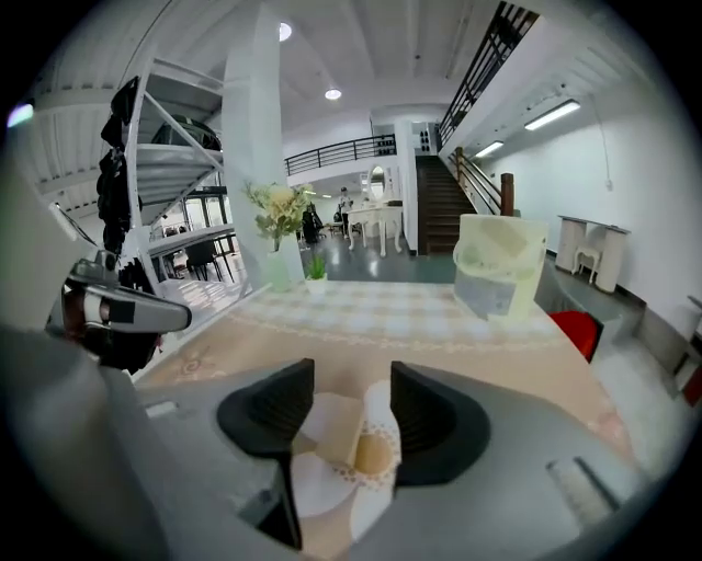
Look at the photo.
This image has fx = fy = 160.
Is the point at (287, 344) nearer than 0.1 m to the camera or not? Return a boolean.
False
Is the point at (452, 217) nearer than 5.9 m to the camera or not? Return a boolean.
True
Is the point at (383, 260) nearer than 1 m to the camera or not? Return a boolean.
False
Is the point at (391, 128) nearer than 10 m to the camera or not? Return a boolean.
True
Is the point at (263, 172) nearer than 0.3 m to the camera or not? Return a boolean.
False
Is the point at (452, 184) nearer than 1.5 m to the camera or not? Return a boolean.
False
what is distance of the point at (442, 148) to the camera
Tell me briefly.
Close to 3.91 m.
